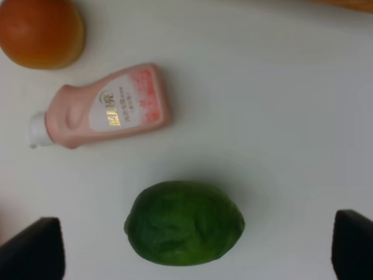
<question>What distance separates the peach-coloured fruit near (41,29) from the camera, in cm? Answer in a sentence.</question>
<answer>The range from the camera to the peach-coloured fruit near (41,29) is 26.8 cm.</answer>
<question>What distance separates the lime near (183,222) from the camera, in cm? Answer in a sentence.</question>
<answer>The range from the camera to the lime near (183,222) is 24.2 cm.</answer>
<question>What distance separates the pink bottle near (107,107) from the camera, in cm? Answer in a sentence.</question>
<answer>The range from the camera to the pink bottle near (107,107) is 27.8 cm.</answer>
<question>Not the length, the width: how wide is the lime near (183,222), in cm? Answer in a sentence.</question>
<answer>The span of the lime near (183,222) from edge to edge is 6.0 cm.</answer>
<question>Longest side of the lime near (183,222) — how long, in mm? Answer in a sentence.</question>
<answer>The overall length of the lime near (183,222) works out to 88 mm.</answer>
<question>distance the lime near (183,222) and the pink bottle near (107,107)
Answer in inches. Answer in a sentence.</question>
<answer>The lime near (183,222) and the pink bottle near (107,107) are 4.2 in apart.</answer>
